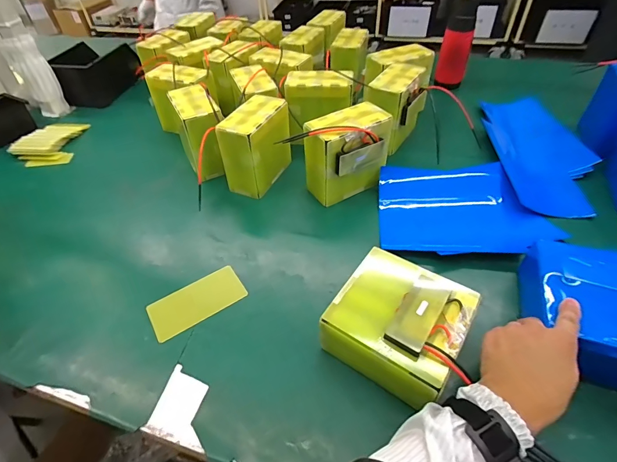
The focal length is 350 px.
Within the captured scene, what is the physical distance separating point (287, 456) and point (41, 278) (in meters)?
0.47

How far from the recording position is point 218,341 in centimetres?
48.0

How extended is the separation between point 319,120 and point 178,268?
34.5 cm

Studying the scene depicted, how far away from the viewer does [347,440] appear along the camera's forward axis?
1.311 ft

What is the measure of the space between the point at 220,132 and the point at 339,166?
21.4 centimetres

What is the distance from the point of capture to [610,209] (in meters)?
0.64

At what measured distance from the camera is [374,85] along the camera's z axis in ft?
2.25

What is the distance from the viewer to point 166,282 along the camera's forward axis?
21.81 inches

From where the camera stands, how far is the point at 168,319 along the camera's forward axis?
506mm

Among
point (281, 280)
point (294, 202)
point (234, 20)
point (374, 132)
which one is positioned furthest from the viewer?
point (234, 20)

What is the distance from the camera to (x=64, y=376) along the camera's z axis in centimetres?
44.9

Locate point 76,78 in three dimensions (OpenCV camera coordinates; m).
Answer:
(-0.648, -0.425, 0.932)

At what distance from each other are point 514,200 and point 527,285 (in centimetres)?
18.9

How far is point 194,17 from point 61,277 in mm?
922

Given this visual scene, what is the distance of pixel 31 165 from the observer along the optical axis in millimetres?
777

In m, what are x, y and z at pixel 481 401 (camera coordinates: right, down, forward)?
(0.161, 0.158, 0.349)

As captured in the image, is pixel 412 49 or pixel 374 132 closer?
pixel 374 132

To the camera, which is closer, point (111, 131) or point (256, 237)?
point (256, 237)

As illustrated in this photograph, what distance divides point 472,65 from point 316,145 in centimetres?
121.2

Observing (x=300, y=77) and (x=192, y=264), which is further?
(x=300, y=77)

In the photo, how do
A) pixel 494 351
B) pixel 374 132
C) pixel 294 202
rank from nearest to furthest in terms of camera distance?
pixel 494 351
pixel 374 132
pixel 294 202

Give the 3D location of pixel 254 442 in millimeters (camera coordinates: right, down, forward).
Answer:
(-60, 230, 399)

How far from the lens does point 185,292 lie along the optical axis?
53.3 cm
